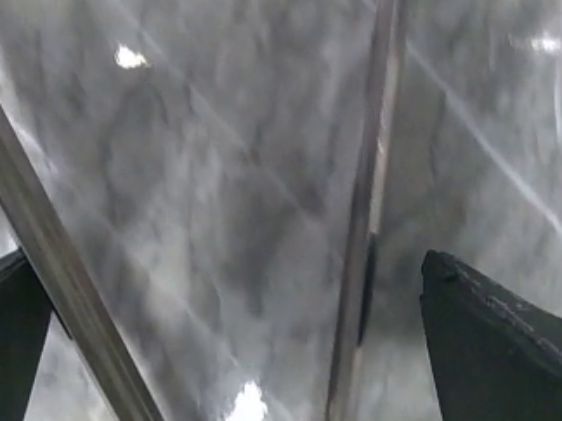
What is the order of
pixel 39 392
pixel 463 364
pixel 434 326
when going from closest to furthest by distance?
pixel 463 364 → pixel 434 326 → pixel 39 392

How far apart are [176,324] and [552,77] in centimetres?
10.0

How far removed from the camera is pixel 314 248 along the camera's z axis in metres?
0.154

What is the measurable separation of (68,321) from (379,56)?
92mm

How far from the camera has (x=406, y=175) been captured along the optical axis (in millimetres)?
150

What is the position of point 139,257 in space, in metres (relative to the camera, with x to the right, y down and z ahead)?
(-0.032, 0.010, 0.153)

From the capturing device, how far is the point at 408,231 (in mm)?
154

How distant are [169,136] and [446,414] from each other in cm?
8.0

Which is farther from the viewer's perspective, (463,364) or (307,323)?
(307,323)

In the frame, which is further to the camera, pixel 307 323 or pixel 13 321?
pixel 307 323

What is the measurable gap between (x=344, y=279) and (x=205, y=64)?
5.8 cm

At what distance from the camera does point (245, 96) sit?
0.144m

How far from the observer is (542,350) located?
9.2 centimetres

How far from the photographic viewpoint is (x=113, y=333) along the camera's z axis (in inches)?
6.24

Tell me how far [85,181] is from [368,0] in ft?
0.235

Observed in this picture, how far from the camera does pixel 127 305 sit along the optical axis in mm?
157

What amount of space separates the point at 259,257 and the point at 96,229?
0.037 m

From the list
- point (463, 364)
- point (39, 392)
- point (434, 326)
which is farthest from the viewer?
point (39, 392)

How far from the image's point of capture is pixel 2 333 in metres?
0.122

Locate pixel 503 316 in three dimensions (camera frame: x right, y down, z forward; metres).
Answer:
(0.034, 0.016, 0.106)

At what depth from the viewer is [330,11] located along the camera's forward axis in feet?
0.456

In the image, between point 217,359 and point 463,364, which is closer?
point 463,364

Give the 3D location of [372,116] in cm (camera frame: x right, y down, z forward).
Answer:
(1.9, -2.0, 14.6)
